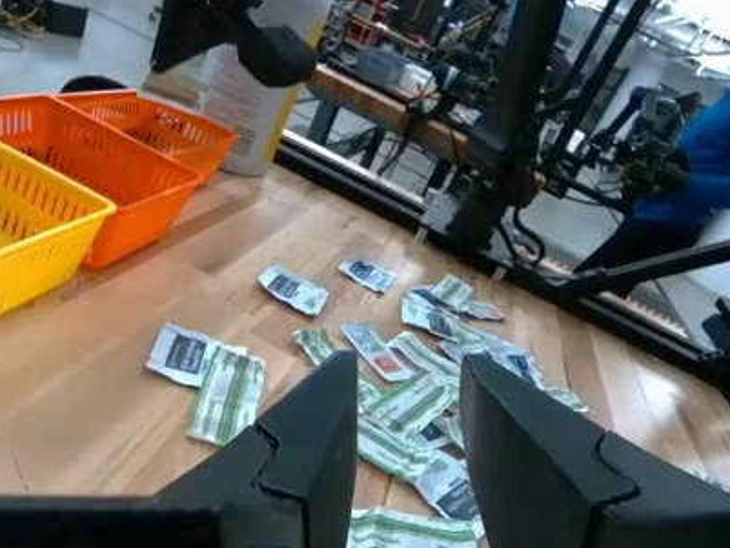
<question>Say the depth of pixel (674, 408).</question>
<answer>Looks like 0.621 meters.</answer>
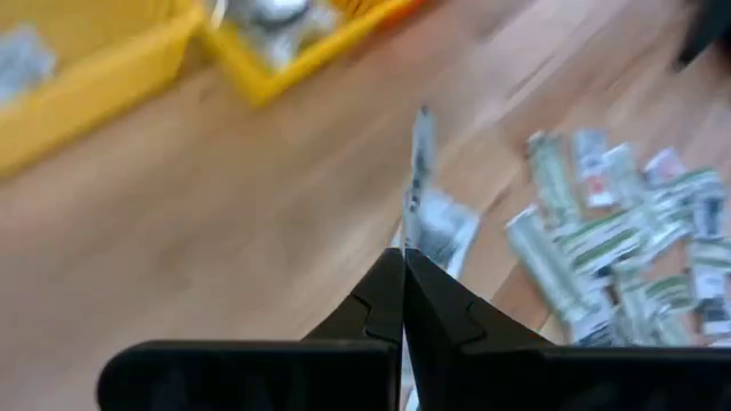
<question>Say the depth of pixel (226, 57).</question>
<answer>Looks like 0.164 meters.</answer>
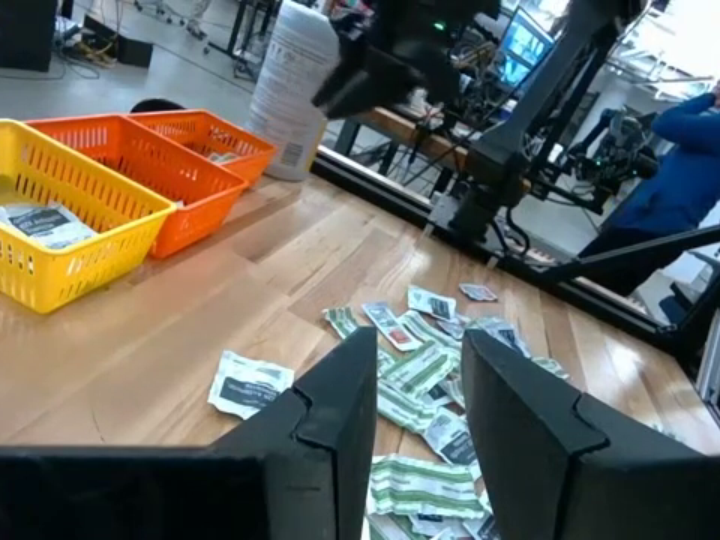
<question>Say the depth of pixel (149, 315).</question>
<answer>Looks like 0.342 meters.</answer>
